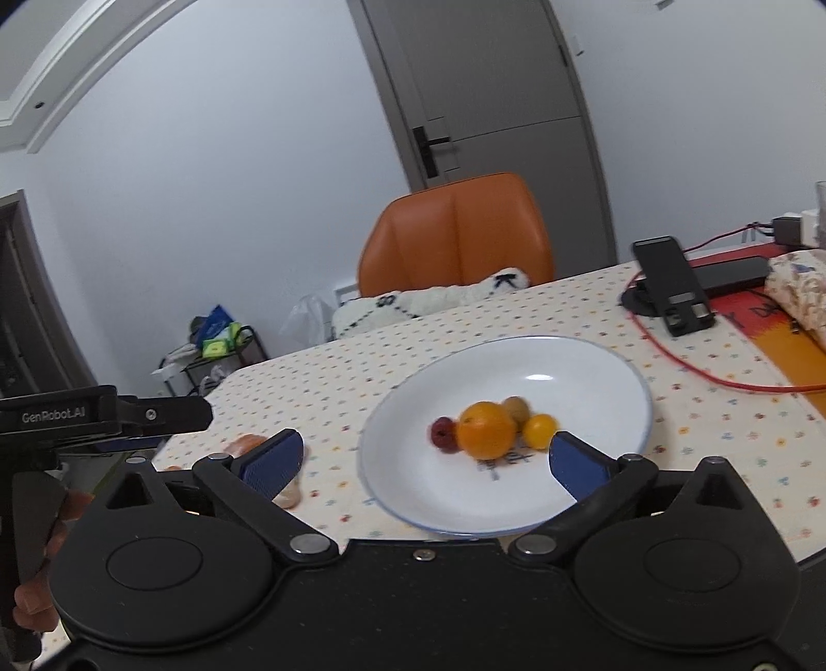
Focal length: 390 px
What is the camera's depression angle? 23 degrees
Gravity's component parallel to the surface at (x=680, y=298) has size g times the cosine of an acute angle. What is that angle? 51 degrees
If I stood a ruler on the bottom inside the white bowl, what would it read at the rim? 1.3 inches
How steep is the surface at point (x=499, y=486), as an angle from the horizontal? 0 degrees
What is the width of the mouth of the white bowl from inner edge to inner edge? 7.6 inches
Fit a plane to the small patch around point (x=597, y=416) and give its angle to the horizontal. 30 degrees
